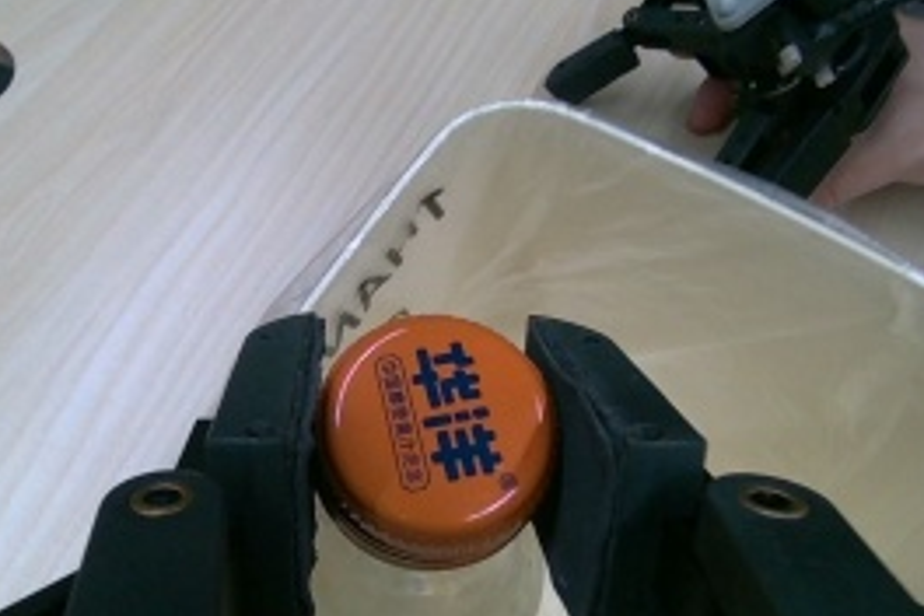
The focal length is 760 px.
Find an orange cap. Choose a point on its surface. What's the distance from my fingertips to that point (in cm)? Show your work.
Where the fingertips would meet: at (429, 386), depth ≈ 11.2 cm
Orange cap: at (439, 418), depth ≈ 8.9 cm
Forward = object depth - fingertip depth = 8.9 - 11.2 = -2.3 cm
Right of the fingertips ≈ -0.1 cm
Down from the fingertips ≈ 0.2 cm
Total distance = sqrt(forward^2 + right^2 + down^2) = sqrt((-2.3)^2 + (-0.1)^2 + 0.2^2) = 2.3 cm
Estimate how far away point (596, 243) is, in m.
0.221
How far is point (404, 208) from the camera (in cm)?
19.2
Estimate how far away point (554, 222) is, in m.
0.222
